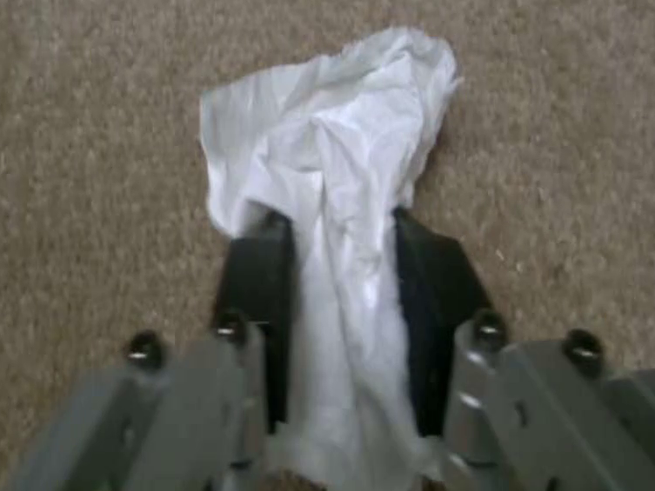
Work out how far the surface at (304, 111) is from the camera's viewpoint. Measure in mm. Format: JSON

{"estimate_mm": 119}

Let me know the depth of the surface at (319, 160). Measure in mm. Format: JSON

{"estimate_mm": 115}

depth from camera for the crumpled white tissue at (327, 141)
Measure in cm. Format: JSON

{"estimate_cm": 11.4}

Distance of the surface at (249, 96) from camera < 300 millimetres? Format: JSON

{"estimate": true}

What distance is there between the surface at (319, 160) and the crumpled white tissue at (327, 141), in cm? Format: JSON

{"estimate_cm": 0.4}

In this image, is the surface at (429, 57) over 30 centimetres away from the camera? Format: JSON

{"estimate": false}

